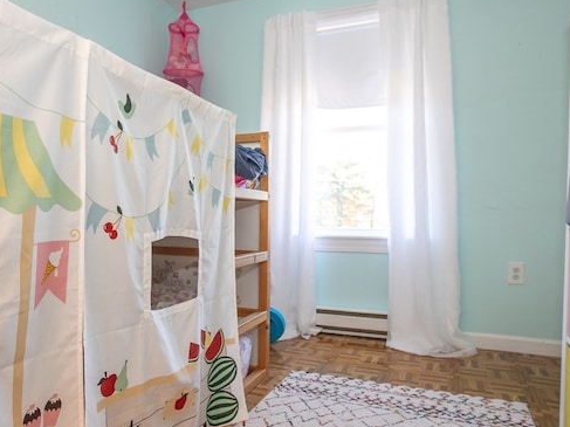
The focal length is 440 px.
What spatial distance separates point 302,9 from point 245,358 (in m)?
2.30

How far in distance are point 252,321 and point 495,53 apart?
206 cm

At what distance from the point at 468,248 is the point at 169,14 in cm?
261

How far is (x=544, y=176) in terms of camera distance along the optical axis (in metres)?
2.56

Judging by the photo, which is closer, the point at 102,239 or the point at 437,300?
the point at 102,239

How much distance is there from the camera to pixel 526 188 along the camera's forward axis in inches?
102

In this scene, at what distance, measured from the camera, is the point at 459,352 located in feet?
8.22

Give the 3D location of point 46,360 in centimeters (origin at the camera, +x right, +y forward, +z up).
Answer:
(-52, 91, -32)

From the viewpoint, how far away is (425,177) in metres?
2.62

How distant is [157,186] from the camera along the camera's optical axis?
1263 mm

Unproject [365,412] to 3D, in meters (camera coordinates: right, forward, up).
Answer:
(0.32, 1.73, -0.79)

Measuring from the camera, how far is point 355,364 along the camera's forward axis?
91.8 inches

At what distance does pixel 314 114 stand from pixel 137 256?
1945 millimetres

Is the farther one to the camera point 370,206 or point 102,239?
point 370,206

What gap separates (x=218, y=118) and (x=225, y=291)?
2.12 feet

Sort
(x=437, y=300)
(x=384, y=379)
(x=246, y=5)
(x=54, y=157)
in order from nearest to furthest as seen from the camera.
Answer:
(x=54, y=157), (x=384, y=379), (x=437, y=300), (x=246, y=5)

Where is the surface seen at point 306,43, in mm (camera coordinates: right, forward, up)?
(132, 2903, 1103)

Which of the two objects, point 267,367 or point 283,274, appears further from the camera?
point 283,274

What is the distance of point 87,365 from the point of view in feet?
3.24

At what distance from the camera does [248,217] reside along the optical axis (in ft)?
7.13

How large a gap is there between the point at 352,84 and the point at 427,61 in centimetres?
46

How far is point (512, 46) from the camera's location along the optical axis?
2.61m

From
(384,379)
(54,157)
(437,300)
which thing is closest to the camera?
(54,157)
